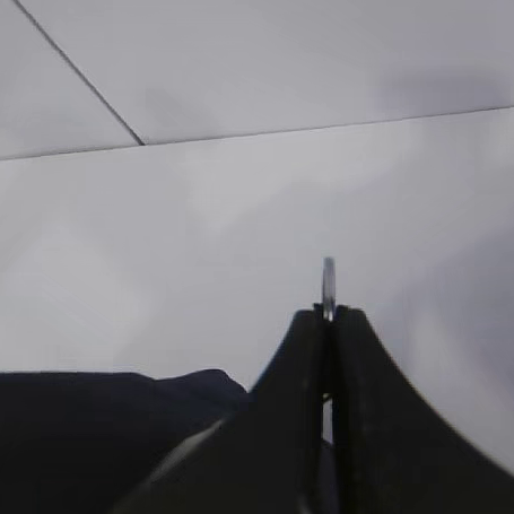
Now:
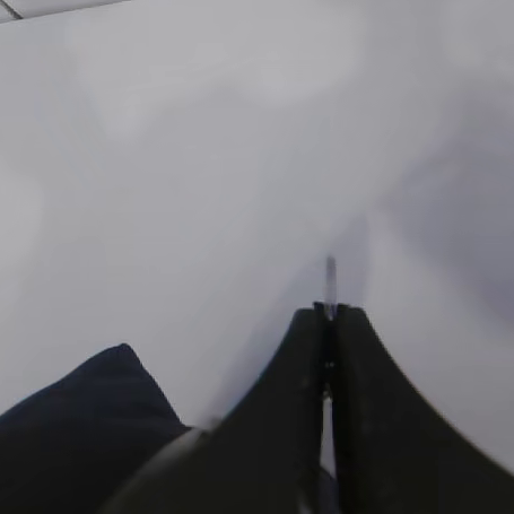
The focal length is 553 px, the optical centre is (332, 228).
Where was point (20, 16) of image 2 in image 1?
[144, 143]
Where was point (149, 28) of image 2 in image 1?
[251, 160]
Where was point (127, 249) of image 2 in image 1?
[217, 347]
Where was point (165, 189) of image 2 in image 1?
[254, 296]
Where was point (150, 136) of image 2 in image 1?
[245, 249]
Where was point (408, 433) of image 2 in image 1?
on the gripper
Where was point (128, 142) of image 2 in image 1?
[225, 254]
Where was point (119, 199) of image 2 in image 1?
[213, 302]
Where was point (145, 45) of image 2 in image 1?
[246, 174]
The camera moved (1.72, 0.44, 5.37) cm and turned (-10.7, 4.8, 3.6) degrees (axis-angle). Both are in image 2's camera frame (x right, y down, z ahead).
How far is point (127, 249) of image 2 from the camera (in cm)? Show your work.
Match in image 1: (217, 347)
Lens distortion: small
Corrected for the turn = (217, 347) rotated by (10.7, -4.8, -3.6) degrees = (175, 252)
Parallax in x = 175 - 127 = 48 px
Pixels from centre = 175 - 332 = -157 px
Depth = (focal length * move right - pixels from centre * move ahead) / parallax = (553 * 1.72 - (-157) * 5.37) / 48 = (951.16 - (-843.09)) / 48 = 1794.25 / 48 = 37.4 cm
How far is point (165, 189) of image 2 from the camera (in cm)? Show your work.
Match in image 1: (254, 296)
Lens distortion: small
Corrected for the turn = (254, 296) rotated by (10.7, -4.8, -3.6) degrees = (208, 199)
Parallax in x = 208 - 165 = 43 px
Pixels from centre = 208 - 332 = -124 px
Depth = (focal length * move right - pixels from centre * move ahead) / parallax = (553 * 1.72 - (-124) * 5.37) / 43 = (951.16 - (-665.88)) / 43 = 1617.04 / 43 = 37.6 cm
